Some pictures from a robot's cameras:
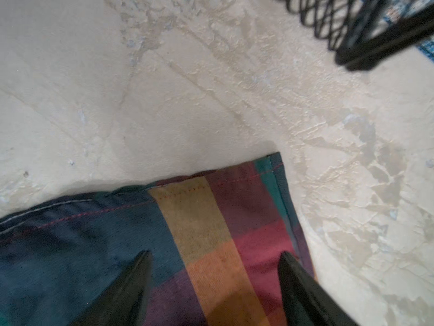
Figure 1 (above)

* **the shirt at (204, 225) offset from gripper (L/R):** left by 0.6 cm
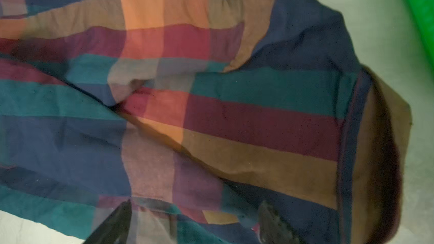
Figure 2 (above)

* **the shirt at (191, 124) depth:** 17.2 cm
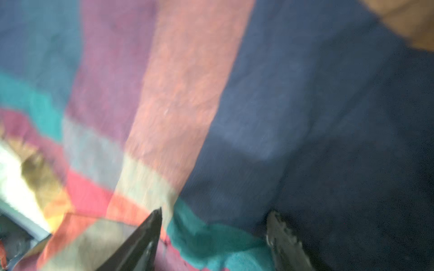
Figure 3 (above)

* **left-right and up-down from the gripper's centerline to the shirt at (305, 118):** right by 4.6 cm and up by 6.0 cm
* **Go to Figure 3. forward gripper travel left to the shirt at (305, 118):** 0.8 cm
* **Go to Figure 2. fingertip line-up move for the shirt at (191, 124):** left by 0.1 cm and up by 0.4 cm
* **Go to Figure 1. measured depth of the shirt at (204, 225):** 12.1 cm
